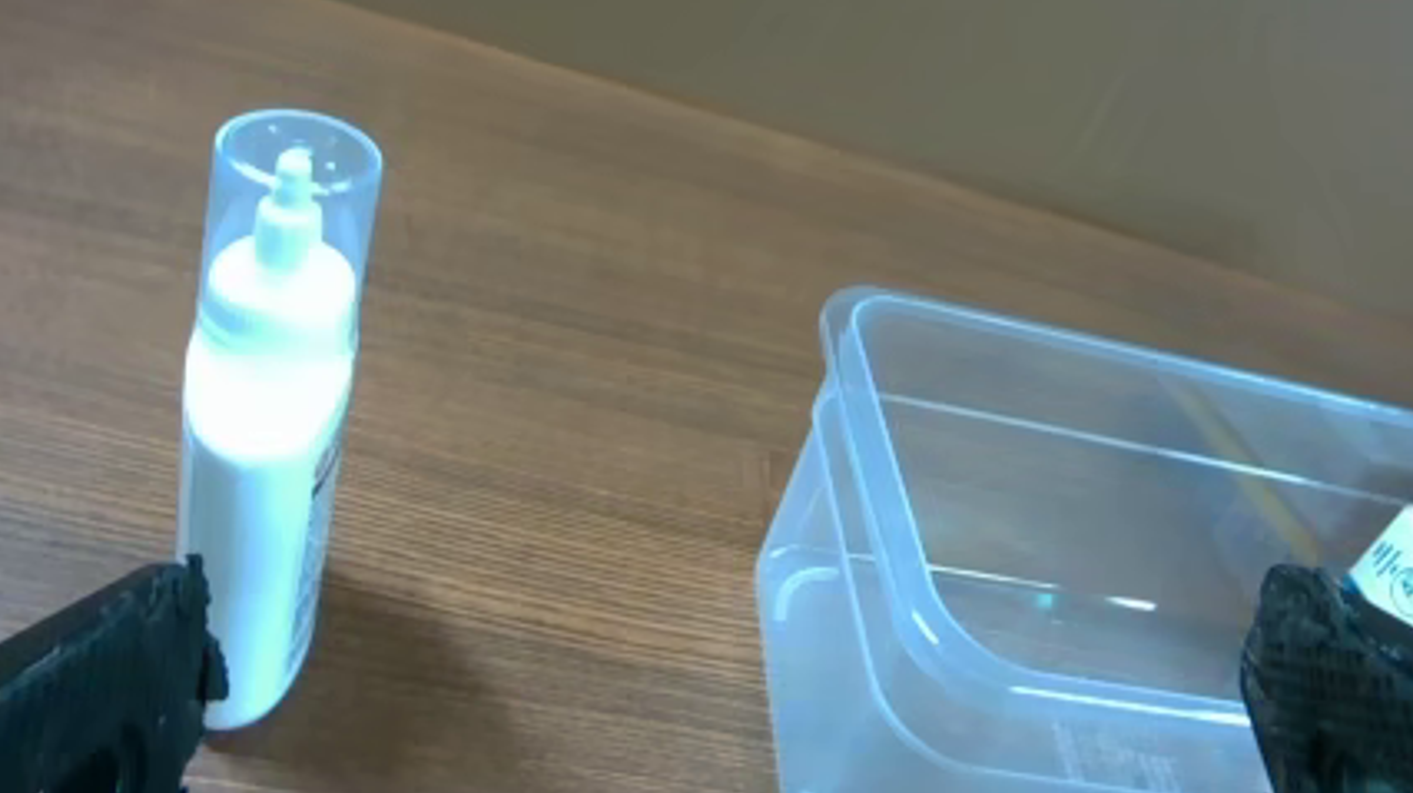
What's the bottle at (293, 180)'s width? 28 millimeters
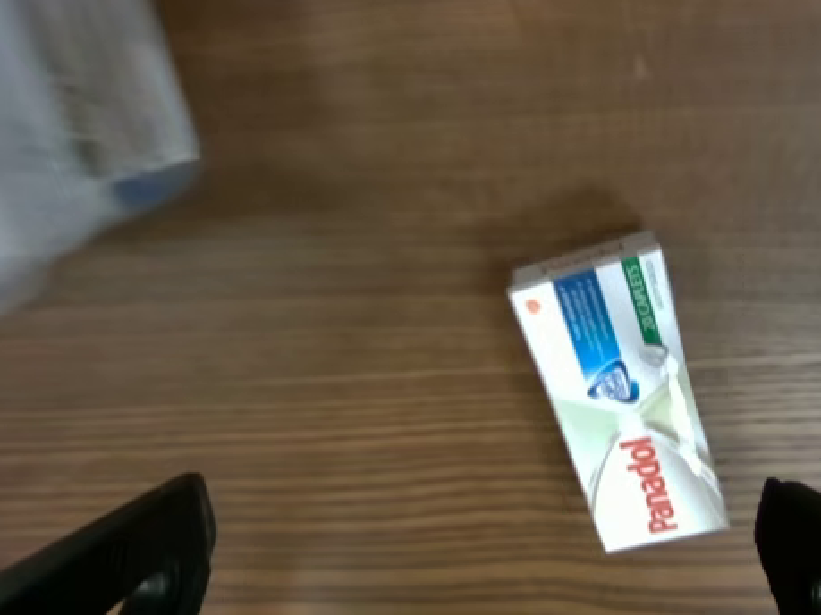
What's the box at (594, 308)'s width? 48 millimeters
